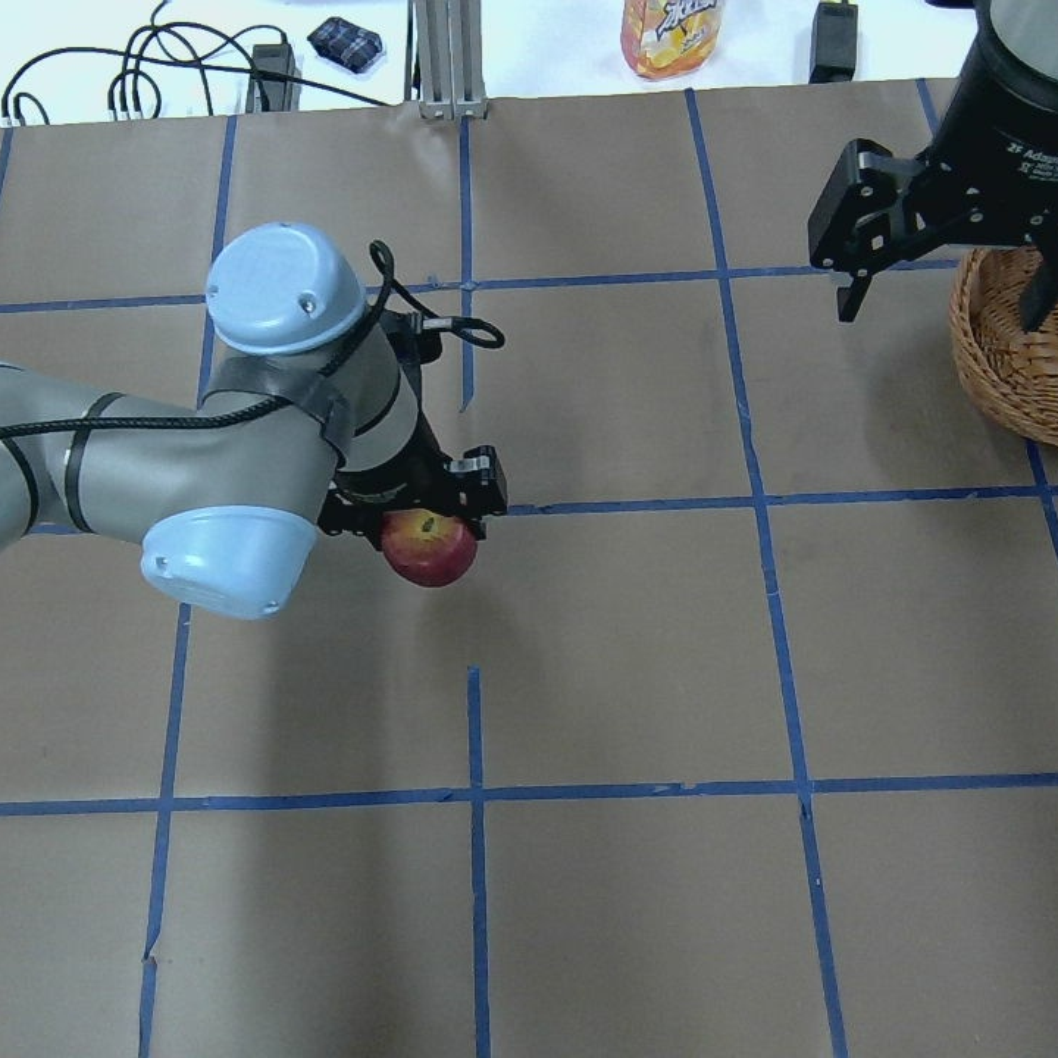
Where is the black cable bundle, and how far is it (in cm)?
(260, 53), 121.3 cm
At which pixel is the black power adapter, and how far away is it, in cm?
(275, 78), 118.4 cm
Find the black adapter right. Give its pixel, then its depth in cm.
(833, 28), 117.6 cm
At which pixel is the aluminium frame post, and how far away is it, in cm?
(448, 33), 97.2 cm
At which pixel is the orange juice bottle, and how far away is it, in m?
(661, 40), 1.135 m
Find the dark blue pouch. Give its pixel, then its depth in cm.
(354, 47), 120.4 cm
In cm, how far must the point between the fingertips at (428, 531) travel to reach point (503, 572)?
9.4
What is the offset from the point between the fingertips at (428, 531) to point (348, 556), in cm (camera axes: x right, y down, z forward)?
-6.9, 2.1, 7.1
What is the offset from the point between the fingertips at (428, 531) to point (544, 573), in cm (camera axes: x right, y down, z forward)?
9.6, 3.6, 5.9
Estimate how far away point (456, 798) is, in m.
0.782
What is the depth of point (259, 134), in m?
1.080
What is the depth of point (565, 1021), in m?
0.714
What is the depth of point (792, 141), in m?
1.033
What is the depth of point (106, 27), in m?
1.275
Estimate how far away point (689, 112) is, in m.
1.053
